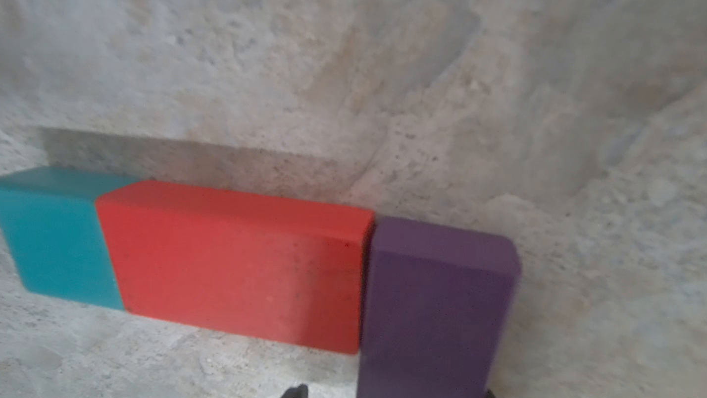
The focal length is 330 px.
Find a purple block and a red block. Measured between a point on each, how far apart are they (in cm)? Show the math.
Purple block: at (411, 312), depth ~ 7.0 cm
Red block: at (236, 262), depth ~ 7.3 cm
Difference in the image plane ~ 3.9 cm
Depth difference = 7.3 - 7.0 = 0.3 cm
Straight-line distance = sqrt(difference in the image plane**2 + depth difference**2) = sqrt(3.9**2 + 0.3**2) = 3.9 cm
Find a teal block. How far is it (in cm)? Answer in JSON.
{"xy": [41, 200], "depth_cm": 7.6}
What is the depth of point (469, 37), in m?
0.065
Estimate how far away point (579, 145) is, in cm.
6.8
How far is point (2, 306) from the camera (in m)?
0.123
